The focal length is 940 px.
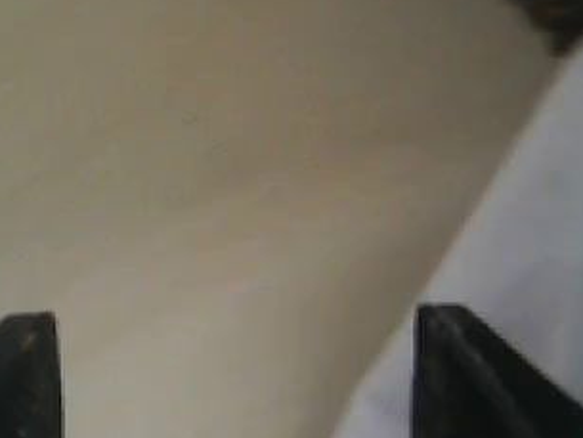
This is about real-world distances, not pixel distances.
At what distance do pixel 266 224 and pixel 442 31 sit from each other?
0.08 m

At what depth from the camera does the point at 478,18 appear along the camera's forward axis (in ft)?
0.91

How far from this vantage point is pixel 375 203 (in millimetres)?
275

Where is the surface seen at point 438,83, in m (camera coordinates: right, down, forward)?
(0.043, -0.040, 0.278)

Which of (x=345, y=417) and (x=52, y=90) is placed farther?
(x=52, y=90)

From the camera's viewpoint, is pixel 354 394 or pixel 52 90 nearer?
pixel 354 394

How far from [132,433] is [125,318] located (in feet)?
0.12

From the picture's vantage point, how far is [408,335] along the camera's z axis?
0.838 feet

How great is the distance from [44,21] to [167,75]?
7.7 centimetres

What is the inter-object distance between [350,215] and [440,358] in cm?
16.9

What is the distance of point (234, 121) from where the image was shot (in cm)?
30.9

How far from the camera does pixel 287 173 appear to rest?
29.2cm

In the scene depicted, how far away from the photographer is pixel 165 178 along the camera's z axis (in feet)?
1.03

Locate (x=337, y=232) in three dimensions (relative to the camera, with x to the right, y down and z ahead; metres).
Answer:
(0.013, 0.004, 0.277)

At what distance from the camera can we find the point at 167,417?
0.28 meters

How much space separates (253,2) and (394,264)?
112 mm

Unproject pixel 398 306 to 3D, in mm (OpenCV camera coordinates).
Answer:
(29, 23, 261)

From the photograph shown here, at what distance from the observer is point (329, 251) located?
276mm

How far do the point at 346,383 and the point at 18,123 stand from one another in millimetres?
177

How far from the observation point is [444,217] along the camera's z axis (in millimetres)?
263
